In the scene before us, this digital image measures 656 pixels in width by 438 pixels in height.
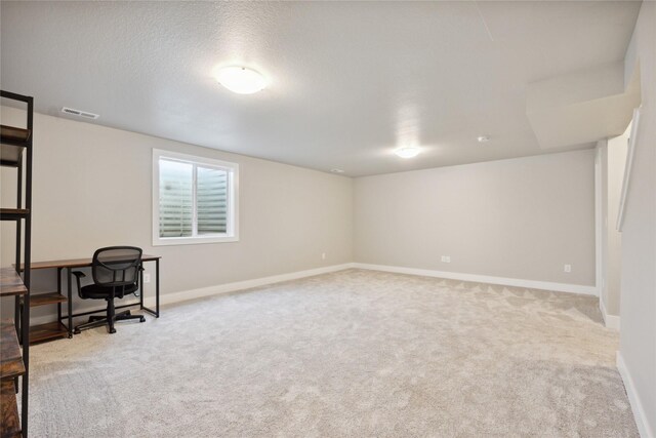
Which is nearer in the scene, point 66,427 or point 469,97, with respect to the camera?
point 66,427

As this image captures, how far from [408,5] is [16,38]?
8.18 ft

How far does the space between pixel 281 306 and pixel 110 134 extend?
10.1 feet

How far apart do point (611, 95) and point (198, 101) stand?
3.52 meters

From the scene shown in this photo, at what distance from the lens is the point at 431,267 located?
659 cm

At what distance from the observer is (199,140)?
4.43 metres

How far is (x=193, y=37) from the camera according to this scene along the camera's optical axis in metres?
2.01

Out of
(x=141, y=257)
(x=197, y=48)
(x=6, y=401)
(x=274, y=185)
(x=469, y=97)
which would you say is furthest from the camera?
(x=274, y=185)

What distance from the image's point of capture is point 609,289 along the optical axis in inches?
134

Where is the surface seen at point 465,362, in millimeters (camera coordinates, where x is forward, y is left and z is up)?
(2535, -1124, -1170)

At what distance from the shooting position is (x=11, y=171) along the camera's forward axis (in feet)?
10.3

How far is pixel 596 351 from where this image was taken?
2764mm

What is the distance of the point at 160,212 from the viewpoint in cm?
438

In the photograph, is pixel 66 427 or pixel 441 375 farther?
pixel 441 375

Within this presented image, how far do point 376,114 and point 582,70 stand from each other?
1.75 meters

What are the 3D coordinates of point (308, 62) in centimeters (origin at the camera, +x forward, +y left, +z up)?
(230, 15, 116)

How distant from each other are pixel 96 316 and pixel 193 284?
125 centimetres

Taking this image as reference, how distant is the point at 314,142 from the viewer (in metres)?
4.53

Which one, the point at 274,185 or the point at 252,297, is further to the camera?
the point at 274,185

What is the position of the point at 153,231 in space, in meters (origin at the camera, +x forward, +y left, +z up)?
(4.25, 2.39, -0.17)

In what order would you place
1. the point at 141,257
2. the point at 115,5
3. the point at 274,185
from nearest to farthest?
the point at 115,5 < the point at 141,257 < the point at 274,185

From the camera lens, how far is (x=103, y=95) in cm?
292

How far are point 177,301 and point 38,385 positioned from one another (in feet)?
7.45
